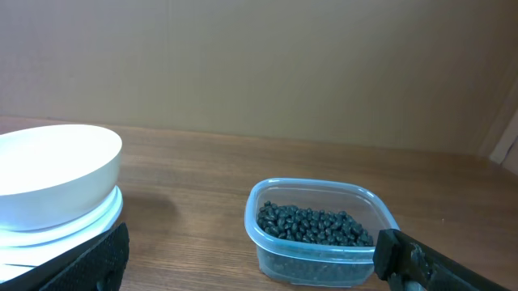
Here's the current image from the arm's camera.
[request] Gripper-frame vertical error to the white scale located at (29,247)?
[reply] down: 14.0 centimetres
[request] If I wanted my jaws lined up with the white scale, how far would I slide sideways?
[reply] left: 23.9 centimetres
[request] What's the left-right separation from the fingertips to the white bowl located at (60,158)?
[reply] left: 27.7 centimetres
[request] If the gripper moves 60 centimetres in the direction it points, is it still short of the white bowl located at (60,158), or not? (yes/no)
[reply] no
